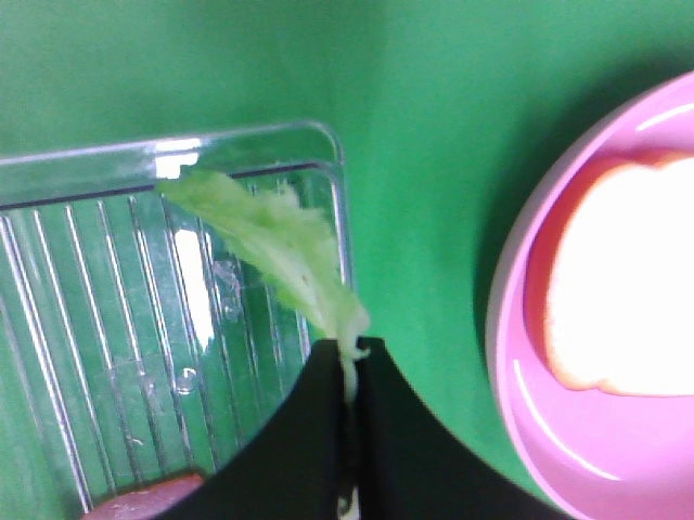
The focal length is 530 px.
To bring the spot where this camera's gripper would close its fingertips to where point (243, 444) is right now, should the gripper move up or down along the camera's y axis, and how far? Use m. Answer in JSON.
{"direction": "down", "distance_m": 0.058}

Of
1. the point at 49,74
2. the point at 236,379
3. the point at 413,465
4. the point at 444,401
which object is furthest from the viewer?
the point at 444,401

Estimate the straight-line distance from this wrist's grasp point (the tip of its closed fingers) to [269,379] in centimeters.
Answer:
11.4

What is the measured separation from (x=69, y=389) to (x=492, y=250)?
0.594ft

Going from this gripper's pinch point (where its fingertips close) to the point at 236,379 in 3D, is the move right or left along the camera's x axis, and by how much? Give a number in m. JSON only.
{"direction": "left", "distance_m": 0.045}

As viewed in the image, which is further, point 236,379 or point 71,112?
point 236,379

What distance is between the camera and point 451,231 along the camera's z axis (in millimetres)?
225

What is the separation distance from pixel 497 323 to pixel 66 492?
18.8 cm

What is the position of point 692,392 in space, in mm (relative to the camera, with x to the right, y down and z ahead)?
(151, 68, 235)

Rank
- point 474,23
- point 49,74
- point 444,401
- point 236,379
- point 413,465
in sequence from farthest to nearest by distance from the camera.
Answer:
1. point 444,401
2. point 236,379
3. point 474,23
4. point 49,74
5. point 413,465

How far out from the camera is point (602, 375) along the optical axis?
0.226m

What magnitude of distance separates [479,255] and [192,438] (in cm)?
14.4

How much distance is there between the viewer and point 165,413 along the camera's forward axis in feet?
0.729

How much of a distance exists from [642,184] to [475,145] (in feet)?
0.211

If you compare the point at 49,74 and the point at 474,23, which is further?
the point at 474,23

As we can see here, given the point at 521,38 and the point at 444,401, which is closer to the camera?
the point at 521,38

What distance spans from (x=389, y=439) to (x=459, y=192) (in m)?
0.156

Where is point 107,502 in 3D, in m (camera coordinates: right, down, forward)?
(-0.098, 0.110, 0.223)

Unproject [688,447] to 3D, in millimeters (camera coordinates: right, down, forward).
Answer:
(171, 106, 268)

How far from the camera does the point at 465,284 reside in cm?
23.3

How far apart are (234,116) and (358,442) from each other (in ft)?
0.438

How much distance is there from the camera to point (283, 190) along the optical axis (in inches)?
8.16

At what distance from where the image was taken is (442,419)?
0.248m

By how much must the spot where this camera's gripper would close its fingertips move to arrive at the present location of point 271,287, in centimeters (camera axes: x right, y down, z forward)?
(-2.9, -1.1, 9.5)

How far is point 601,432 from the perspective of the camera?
0.841 ft

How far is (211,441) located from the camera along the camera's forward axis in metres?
0.229

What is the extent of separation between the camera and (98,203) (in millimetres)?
196
